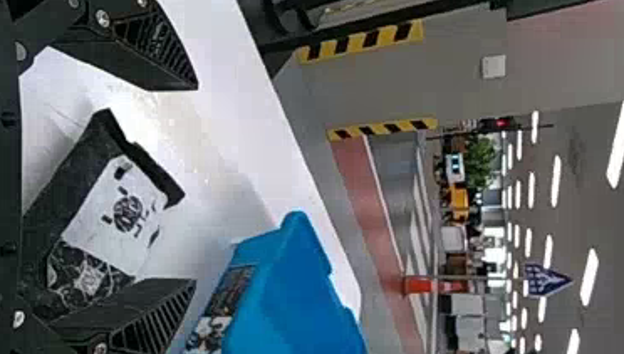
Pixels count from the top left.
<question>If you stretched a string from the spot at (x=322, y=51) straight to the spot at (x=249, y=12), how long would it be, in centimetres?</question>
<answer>57 centimetres</answer>
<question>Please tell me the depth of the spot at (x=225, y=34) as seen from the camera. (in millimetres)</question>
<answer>423 millimetres</answer>
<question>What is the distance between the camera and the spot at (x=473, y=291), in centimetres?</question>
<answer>799 centimetres</answer>
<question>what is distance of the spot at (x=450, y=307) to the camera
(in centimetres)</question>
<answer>800 centimetres</answer>
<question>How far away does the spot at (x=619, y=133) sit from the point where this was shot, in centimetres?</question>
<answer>431 centimetres</answer>
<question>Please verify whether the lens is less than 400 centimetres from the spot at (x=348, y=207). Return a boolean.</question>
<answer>true</answer>
